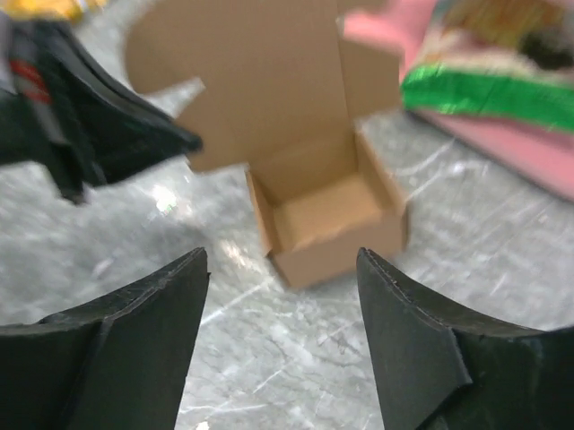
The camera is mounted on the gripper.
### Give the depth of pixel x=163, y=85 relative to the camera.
about 234 millimetres

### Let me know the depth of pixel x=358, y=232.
about 270 millimetres

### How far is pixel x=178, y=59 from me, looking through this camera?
about 224 millimetres

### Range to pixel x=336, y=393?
about 309 millimetres

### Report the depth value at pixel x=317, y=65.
about 252 millimetres

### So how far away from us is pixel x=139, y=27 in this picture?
about 204 millimetres

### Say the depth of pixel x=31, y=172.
about 385 millimetres

